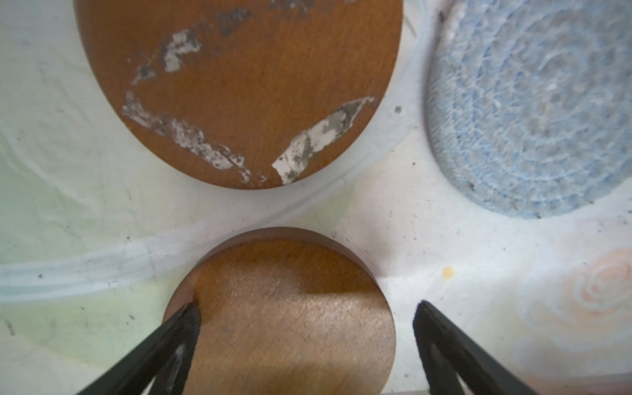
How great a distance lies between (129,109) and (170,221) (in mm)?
45

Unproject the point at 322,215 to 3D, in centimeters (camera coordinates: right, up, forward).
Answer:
(0.7, -1.1, 10.2)

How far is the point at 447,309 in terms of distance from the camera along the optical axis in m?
0.115

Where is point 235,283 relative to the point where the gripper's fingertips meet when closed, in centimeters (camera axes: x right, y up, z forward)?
(-3.1, 1.3, 0.3)

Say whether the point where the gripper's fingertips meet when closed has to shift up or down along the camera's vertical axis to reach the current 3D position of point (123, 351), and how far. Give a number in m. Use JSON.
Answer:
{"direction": "down", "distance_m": 0.026}

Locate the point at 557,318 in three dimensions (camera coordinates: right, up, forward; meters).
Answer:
(0.133, -0.064, 0.118)

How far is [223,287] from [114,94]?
8.0 centimetres

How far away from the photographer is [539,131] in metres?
0.090

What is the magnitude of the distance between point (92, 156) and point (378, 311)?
5.44 inches

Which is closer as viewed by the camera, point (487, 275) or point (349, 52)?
point (349, 52)

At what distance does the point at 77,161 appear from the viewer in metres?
0.092

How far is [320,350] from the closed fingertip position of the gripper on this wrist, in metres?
0.025

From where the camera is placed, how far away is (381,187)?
0.326 feet

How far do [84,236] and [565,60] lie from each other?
0.210 meters

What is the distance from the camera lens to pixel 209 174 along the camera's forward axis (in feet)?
0.277

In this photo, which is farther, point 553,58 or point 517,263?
point 517,263

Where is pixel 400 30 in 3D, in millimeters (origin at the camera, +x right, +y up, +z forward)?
(32, 52, 77)

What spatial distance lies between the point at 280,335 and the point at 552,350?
151 mm

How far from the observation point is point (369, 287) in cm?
9.8

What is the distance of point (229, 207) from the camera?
10.0 centimetres

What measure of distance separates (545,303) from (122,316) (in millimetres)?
216

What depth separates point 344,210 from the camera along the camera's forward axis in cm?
10.2

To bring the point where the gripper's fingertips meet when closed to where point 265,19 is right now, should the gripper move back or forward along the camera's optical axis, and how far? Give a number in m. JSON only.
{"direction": "back", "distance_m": 0.019}

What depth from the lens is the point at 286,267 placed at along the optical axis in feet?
0.314

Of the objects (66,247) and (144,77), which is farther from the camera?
(66,247)
